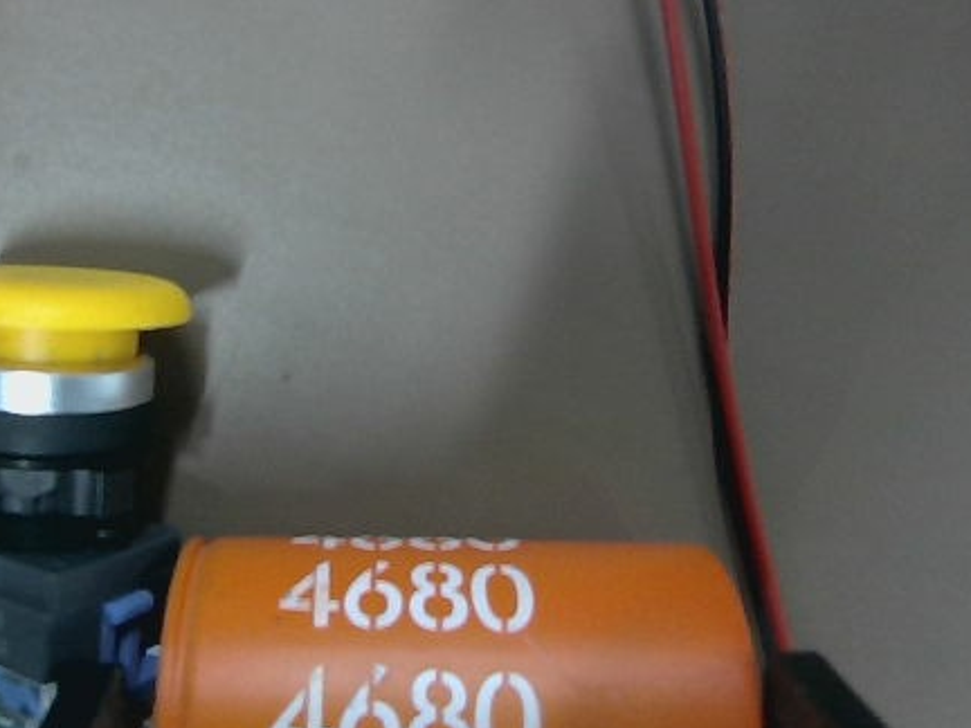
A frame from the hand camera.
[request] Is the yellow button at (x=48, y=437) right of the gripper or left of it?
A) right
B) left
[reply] B
